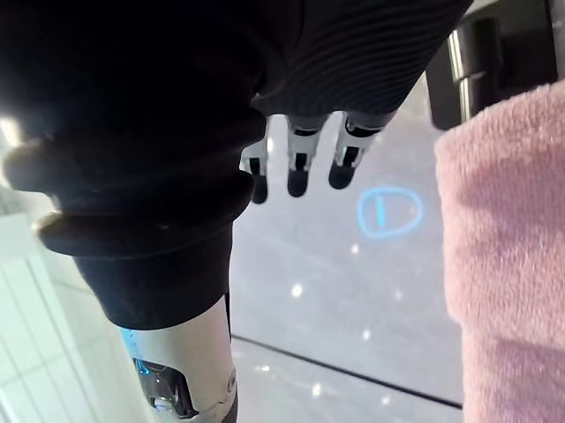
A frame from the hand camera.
**Question:** Point x=126, y=132 is how far from the camera?
[1] 0.9 centimetres
[2] 4.3 centimetres
[3] 2.0 centimetres
[4] 9.3 centimetres
**Answer:** 2

**Question:** Point x=218, y=279 is how far from point x=194, y=343?
**Answer:** 1.8 centimetres

**Question:** I need to know which of point x=194, y=343 and point x=486, y=61 is farther from the camera.
[1] point x=486, y=61
[2] point x=194, y=343
**Answer:** 1

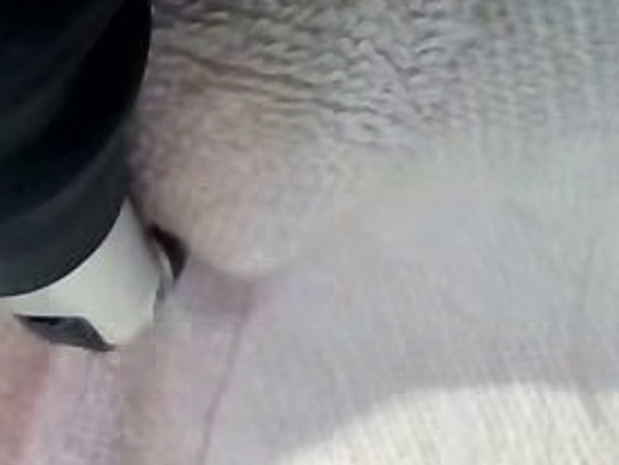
**Question:** Point x=321, y=386 is how far from the camera?
[1] 46.9 centimetres
[2] 92.6 centimetres
[3] 23.7 centimetres
[4] 12.0 centimetres
**Answer:** 4

**Question:** Point x=386, y=334 is how far from point x=375, y=357?
**Answer:** 0.4 centimetres

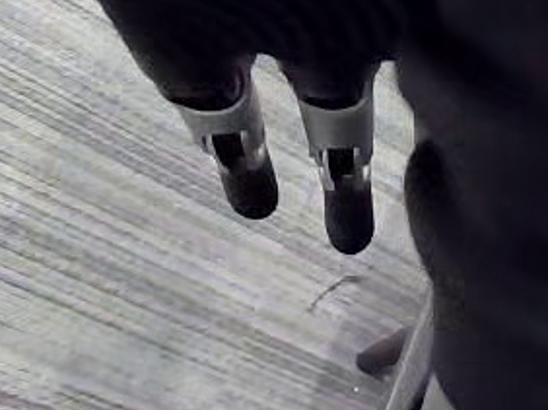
**Question:** Point x=292, y=228 is how far from the camera?
[1] 64.9 centimetres
[2] 102.7 centimetres
**Answer:** 1

**Question:** Point x=292, y=228 is how far from point x=137, y=32?
[1] 53.1 centimetres
[2] 28.0 centimetres
**Answer:** 1

